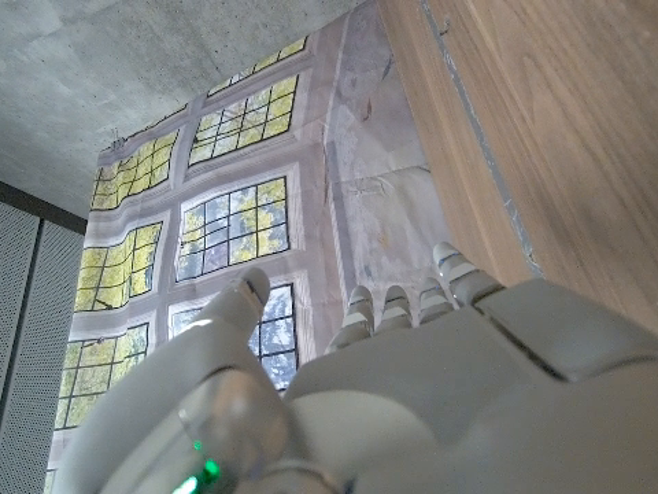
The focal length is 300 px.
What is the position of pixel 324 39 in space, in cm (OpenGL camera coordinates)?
(-1.0, 49.4, -80.4)

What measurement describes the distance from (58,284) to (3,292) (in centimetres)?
17.2

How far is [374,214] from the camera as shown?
0.584 m

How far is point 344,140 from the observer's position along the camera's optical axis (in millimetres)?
661

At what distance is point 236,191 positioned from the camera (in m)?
0.698

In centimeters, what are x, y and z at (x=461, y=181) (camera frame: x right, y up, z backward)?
(17.3, 7.8, -39.4)

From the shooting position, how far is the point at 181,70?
1.003 m

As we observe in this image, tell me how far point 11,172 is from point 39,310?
51.3cm

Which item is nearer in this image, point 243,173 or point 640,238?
point 640,238

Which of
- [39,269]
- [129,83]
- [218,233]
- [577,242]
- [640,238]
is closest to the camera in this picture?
[640,238]

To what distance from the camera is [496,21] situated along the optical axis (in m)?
0.216

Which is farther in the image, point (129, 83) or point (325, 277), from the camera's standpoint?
point (129, 83)

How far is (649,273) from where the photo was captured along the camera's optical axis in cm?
13.3

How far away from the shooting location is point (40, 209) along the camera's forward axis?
54.61 inches

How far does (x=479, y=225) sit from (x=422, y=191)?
23.3 cm

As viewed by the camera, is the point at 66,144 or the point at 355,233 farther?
the point at 66,144

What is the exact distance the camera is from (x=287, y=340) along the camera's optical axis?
534 millimetres

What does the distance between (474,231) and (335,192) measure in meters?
0.304

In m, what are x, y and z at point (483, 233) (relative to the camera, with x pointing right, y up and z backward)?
(0.182, 0.014, -0.353)

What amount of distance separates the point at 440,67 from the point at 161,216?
2.255 ft

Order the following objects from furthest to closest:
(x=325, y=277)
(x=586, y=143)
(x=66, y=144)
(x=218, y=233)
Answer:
(x=66, y=144) → (x=218, y=233) → (x=325, y=277) → (x=586, y=143)

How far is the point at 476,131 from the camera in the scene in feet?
0.996

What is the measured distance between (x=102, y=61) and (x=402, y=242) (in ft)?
3.387
